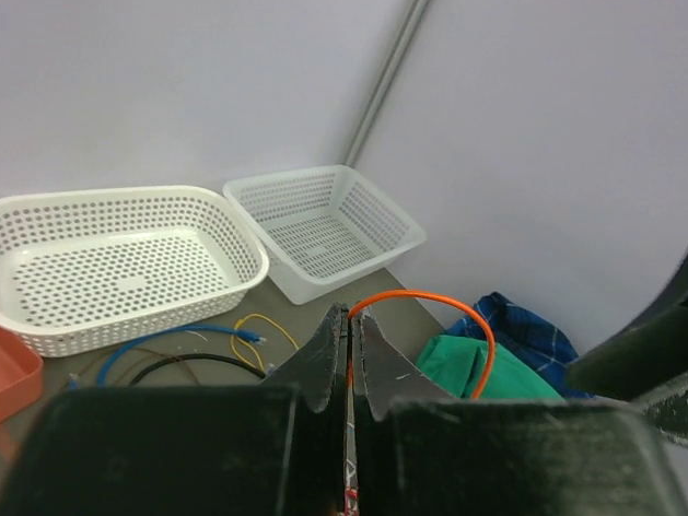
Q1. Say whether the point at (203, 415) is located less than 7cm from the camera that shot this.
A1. yes

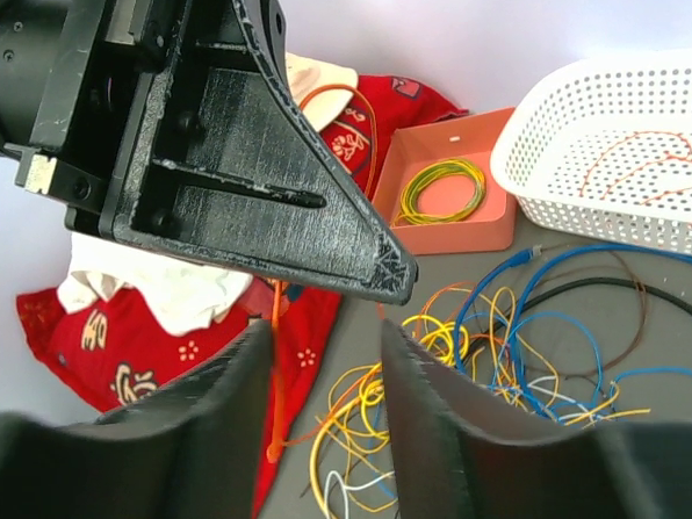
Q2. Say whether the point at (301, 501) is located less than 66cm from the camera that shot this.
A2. yes

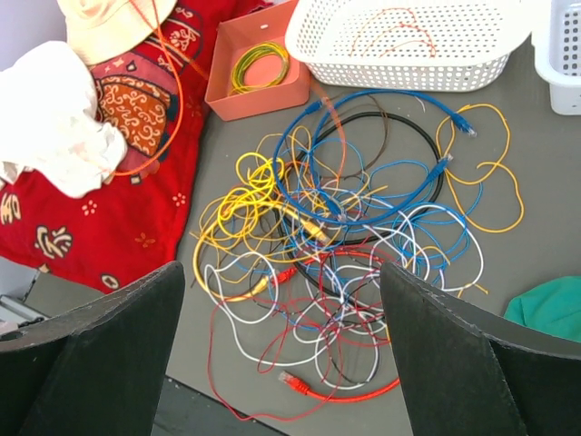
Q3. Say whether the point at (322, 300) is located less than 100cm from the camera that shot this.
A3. yes

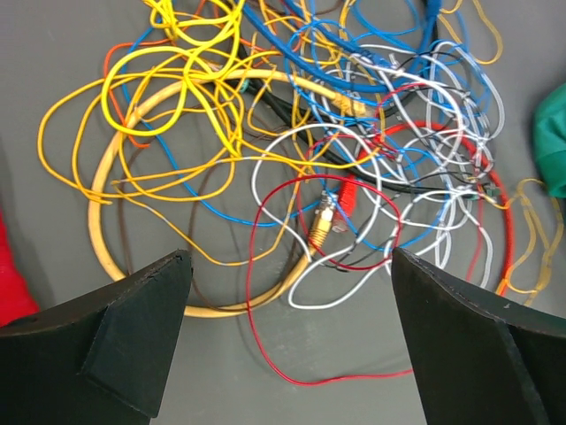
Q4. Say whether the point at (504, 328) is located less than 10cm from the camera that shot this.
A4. yes

